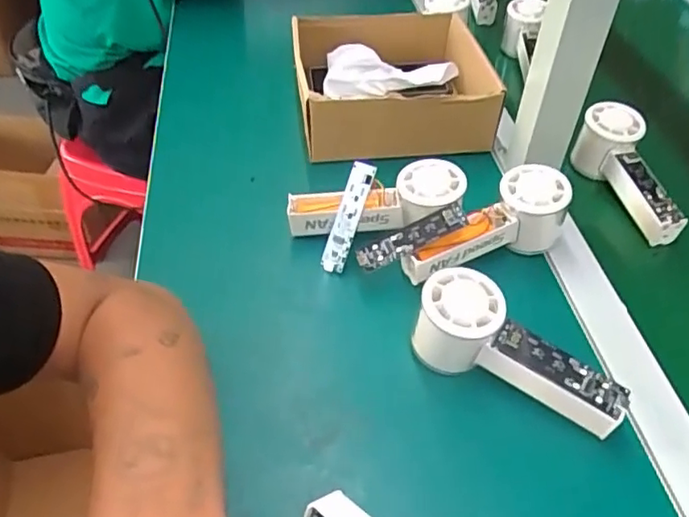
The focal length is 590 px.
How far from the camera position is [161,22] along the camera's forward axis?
0.88m

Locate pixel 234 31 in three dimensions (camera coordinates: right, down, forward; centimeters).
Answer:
(-16.6, -34.6, 90.6)

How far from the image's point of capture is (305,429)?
1.322 feet

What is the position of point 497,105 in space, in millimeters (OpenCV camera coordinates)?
(150, -149, 574)

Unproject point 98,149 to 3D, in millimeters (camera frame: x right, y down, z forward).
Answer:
(-434, -193, 1063)

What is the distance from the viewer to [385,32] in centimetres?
69.7

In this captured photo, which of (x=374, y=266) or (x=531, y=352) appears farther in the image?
(x=374, y=266)

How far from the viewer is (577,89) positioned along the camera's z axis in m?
0.50

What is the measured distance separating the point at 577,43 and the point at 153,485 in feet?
1.43

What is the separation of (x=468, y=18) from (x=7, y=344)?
0.67m

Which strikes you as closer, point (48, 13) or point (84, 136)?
point (48, 13)

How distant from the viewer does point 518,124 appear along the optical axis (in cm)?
56.8

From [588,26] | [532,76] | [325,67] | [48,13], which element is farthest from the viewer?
[48,13]

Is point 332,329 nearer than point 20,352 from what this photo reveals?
No

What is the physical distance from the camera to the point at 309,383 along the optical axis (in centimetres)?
43.2

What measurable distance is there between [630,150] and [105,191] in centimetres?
95.2

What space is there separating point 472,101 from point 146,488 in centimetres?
45.5

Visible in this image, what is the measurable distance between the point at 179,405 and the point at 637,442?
0.29m

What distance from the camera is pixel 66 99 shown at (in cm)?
100.6

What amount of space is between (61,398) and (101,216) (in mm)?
640

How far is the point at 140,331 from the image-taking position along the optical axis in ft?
1.07

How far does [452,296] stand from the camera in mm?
398

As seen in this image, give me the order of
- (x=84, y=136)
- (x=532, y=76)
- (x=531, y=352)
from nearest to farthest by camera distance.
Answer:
(x=531, y=352), (x=532, y=76), (x=84, y=136)
